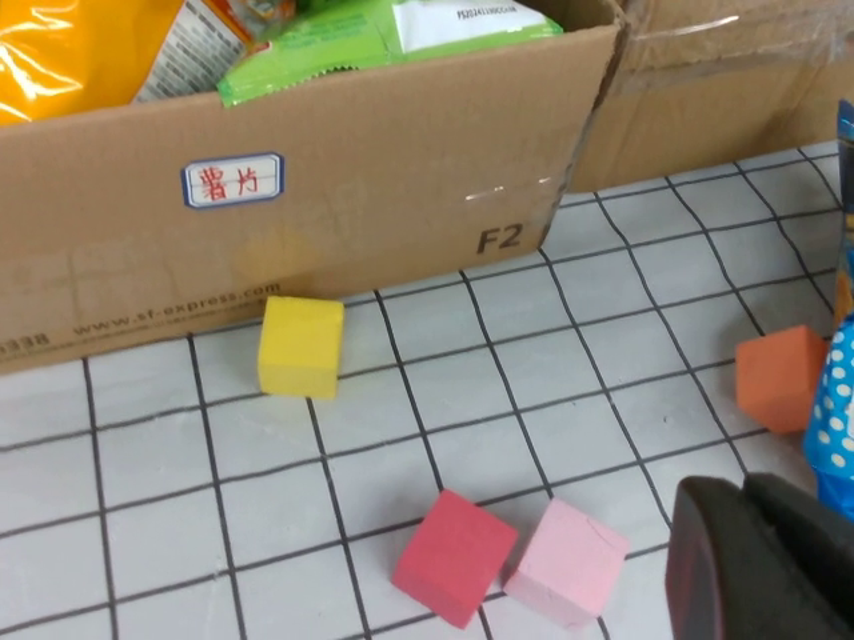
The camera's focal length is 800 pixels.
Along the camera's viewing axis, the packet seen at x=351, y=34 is 304 mm out.
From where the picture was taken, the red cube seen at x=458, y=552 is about 319 mm away.
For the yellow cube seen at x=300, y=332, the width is 35 mm.
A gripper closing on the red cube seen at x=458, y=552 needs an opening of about 34 mm.
